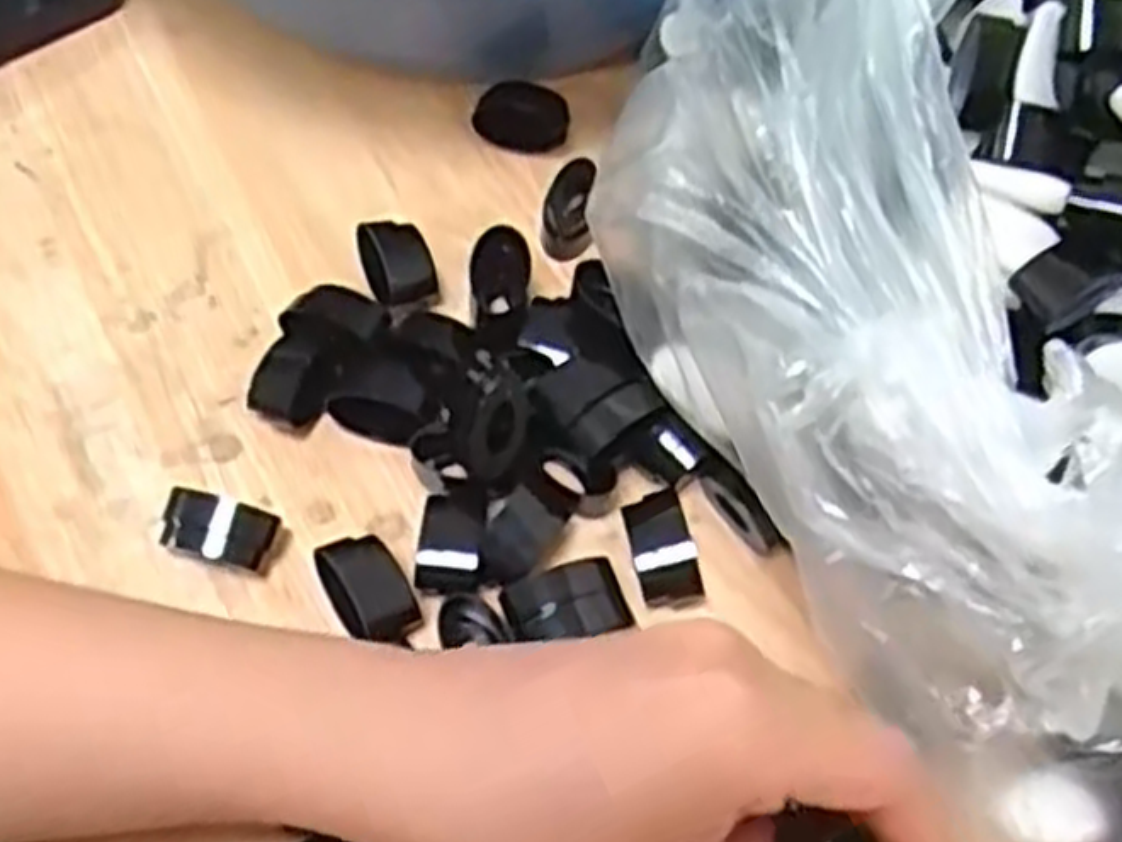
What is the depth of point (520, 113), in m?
0.437
